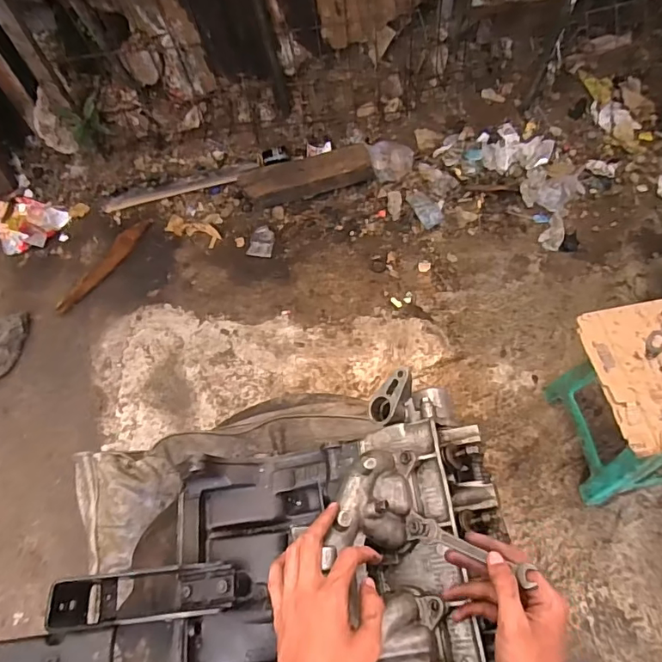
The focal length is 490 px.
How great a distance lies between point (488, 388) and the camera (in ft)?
4.631

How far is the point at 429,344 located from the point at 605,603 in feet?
2.499

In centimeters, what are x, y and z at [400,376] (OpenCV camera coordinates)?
(8.4, 5.6, 59.9)

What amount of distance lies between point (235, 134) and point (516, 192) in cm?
95.9

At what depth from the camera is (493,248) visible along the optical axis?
1.555m

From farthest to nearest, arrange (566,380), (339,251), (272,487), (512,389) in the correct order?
(339,251)
(512,389)
(566,380)
(272,487)

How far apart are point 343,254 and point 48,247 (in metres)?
0.987

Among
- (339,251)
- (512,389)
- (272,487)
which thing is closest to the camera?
(272,487)

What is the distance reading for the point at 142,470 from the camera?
29.87 inches

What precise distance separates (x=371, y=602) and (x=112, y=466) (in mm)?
519

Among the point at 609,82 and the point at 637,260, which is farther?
the point at 609,82

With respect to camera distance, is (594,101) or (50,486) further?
(594,101)

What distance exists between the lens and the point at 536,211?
1.596m

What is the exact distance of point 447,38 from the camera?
1.515m

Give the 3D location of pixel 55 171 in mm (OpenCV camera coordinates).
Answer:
(-975, -564, 1748)

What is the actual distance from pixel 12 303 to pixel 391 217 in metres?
1.252

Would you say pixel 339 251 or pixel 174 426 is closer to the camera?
pixel 174 426

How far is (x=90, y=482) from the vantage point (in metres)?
0.772

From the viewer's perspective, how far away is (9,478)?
1.337 meters

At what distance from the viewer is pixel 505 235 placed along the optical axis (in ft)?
5.162

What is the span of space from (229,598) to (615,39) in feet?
5.698

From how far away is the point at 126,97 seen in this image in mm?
1615

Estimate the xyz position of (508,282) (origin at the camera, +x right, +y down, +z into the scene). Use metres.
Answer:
(0.542, -0.148, 1.508)
